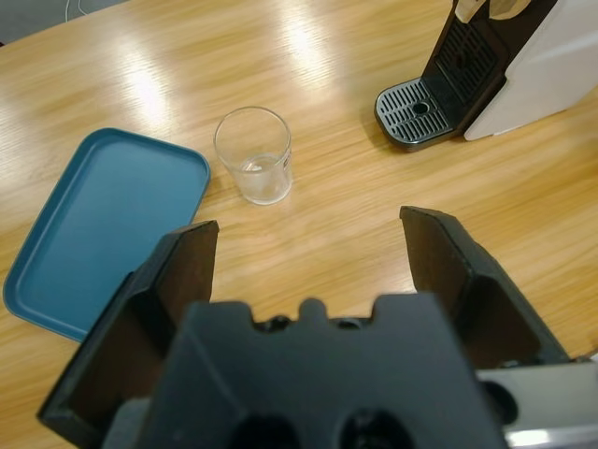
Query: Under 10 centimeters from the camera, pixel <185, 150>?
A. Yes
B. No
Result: B. No
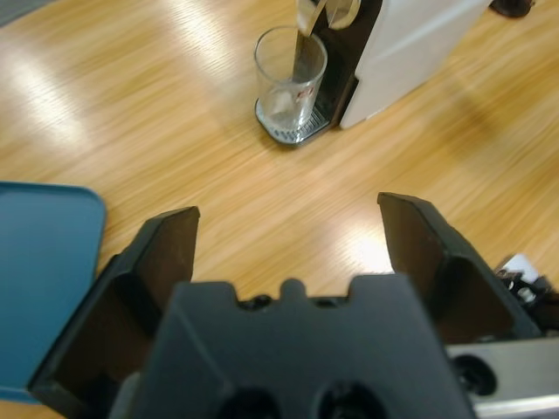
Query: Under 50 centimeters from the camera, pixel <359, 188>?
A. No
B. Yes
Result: B. Yes
